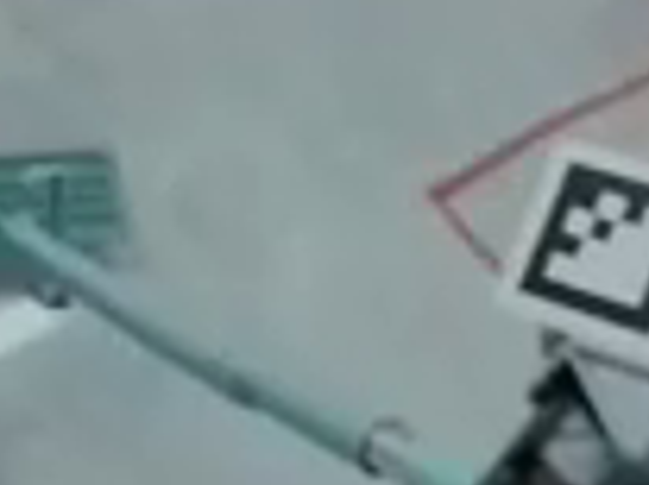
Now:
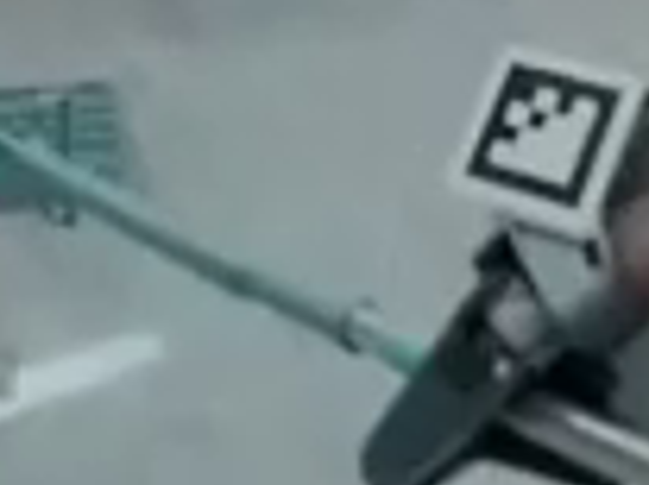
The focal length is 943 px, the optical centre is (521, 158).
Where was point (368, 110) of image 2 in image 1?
[257, 42]
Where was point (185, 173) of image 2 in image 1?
[89, 107]
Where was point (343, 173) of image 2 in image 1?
[236, 102]
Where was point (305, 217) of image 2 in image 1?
[204, 145]
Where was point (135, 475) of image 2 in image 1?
[62, 393]
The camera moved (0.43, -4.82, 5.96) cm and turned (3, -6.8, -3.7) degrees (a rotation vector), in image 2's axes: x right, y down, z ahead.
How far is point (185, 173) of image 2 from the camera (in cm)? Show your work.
In image 1: (89, 107)
Lens distortion: too large to triangulate
Estimated depth ~ 106.9 cm
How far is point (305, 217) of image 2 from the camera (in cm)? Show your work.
In image 1: (204, 145)
Lens distortion: too large to triangulate
Estimated depth ~ 112.8 cm
